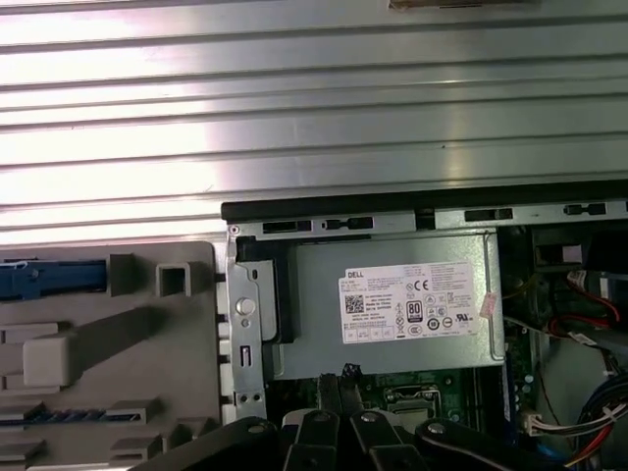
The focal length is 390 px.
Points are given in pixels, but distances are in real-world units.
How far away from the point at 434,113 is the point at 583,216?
205 millimetres

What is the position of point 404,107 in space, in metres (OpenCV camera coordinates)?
(0.090, -0.131, 0.383)

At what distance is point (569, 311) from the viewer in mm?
359

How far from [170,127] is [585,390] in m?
0.475

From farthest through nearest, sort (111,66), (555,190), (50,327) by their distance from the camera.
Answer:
(111,66)
(50,327)
(555,190)

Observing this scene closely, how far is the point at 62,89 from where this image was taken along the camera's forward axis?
38.2 cm

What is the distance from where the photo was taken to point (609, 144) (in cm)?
38.2

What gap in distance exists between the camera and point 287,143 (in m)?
0.381

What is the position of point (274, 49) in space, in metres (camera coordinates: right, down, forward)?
(-0.040, -0.188, 0.382)

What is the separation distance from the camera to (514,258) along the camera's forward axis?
0.367 meters

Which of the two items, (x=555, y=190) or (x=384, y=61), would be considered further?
(x=384, y=61)

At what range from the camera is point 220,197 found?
38.0 cm

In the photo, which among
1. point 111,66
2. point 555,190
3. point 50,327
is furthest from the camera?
point 111,66

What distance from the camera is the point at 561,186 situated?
211 millimetres

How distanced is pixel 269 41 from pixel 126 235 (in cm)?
23.8

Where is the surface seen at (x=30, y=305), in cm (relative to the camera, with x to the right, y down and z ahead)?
(-27.0, 6.3, 36.6)

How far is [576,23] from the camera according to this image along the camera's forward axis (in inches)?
15.16

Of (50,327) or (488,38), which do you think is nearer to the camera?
(50,327)

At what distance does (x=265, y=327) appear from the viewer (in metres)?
0.208

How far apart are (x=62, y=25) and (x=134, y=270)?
25.6cm

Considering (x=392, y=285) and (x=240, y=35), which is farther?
(x=240, y=35)

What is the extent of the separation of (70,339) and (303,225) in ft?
0.535

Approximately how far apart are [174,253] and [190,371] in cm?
11.4
